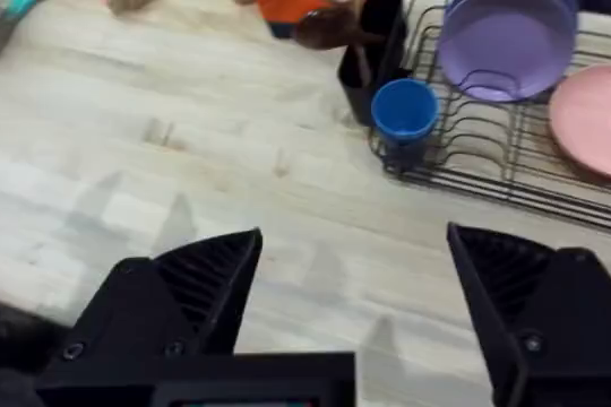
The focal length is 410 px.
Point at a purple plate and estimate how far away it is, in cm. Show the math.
Location: (506, 40)
Edge pixels: (438, 50), (573, 50)
Span in pixels = 573 - 438 = 135 px
True span ≈ 17.3 cm
Distance = focal length · true span / span in pixels = 410 · 17.3 / 135 = 52.5 cm
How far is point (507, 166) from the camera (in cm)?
58.9
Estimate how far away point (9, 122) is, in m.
0.700
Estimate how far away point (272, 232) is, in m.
0.589
